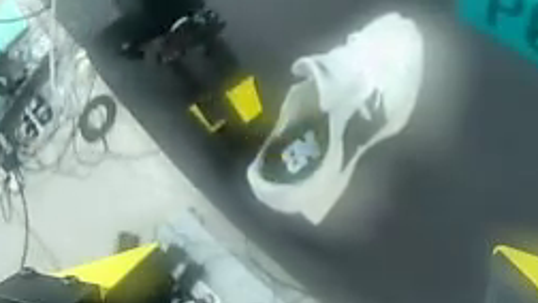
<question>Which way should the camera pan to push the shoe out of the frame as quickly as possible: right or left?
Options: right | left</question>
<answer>left</answer>
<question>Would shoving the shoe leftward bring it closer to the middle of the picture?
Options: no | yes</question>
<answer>yes</answer>
